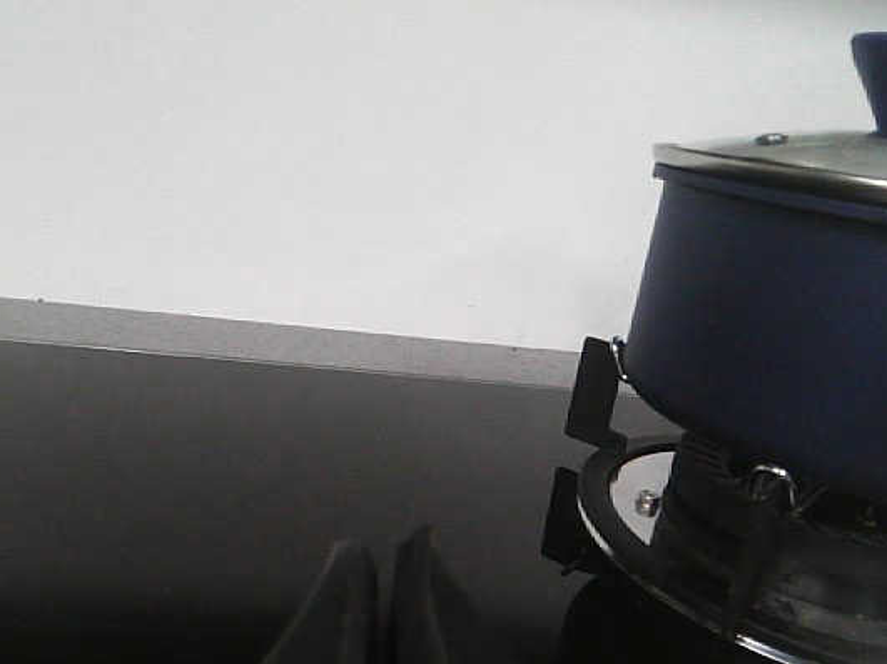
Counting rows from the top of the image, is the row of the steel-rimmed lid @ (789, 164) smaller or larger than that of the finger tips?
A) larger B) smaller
B) smaller
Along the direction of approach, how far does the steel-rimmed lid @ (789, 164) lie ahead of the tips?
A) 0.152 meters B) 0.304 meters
A) 0.152 meters
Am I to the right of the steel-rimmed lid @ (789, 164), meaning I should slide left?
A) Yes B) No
B) No
